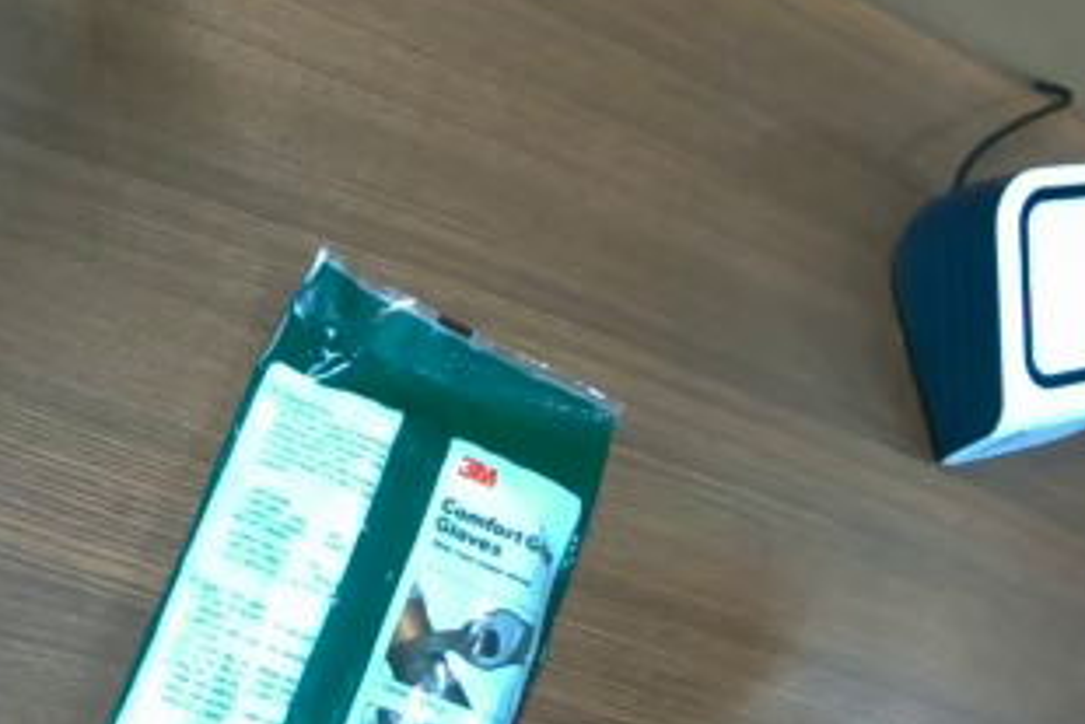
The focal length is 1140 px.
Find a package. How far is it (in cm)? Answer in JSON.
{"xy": [341, 655], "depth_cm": 38.3}
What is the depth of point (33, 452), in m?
0.38
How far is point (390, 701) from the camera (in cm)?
38.2
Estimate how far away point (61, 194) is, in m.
0.41
